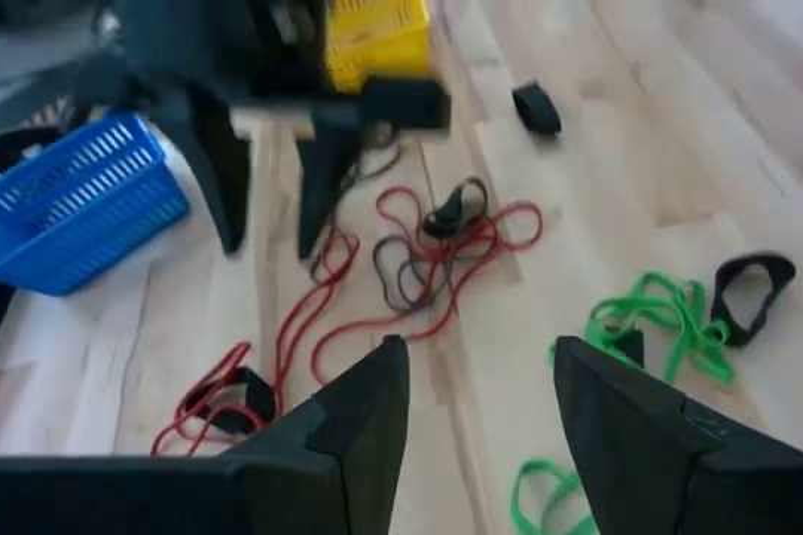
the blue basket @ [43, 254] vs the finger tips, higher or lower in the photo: Higher.
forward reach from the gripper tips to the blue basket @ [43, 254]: 23.1 cm.
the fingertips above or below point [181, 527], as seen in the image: Above.
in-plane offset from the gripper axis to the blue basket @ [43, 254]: 29.8 cm to the left and 5.1 cm down.
